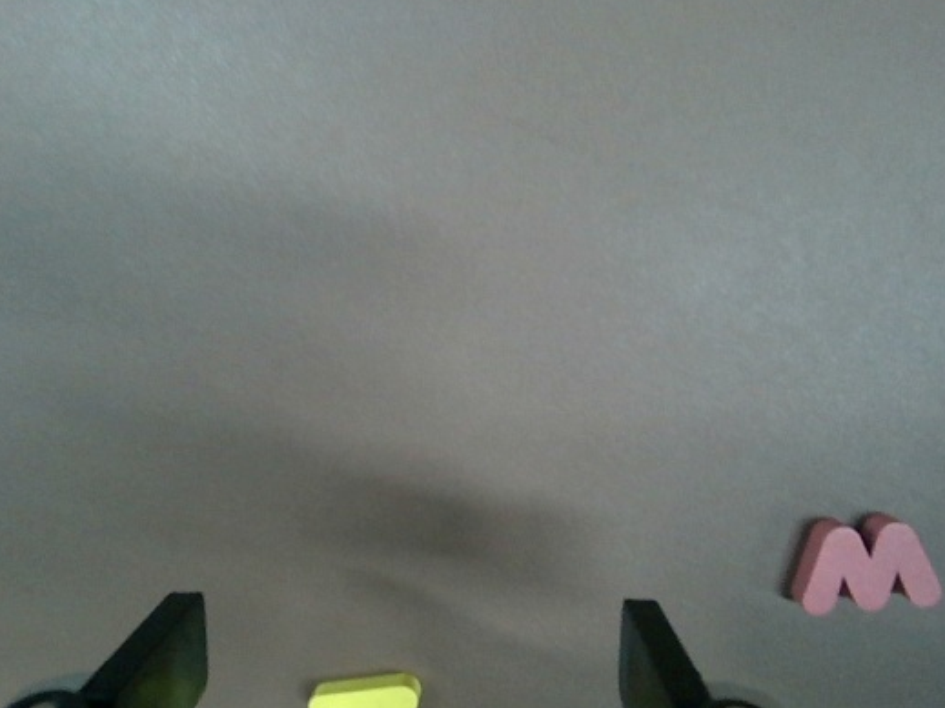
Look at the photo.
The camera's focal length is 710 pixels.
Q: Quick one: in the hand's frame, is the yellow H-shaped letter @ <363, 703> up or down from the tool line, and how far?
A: Down: 3.6 centimetres
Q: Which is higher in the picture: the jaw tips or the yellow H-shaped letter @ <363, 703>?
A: The jaw tips
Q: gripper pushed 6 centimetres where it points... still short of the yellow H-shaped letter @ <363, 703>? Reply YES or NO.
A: NO
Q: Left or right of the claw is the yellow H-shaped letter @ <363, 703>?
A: Left
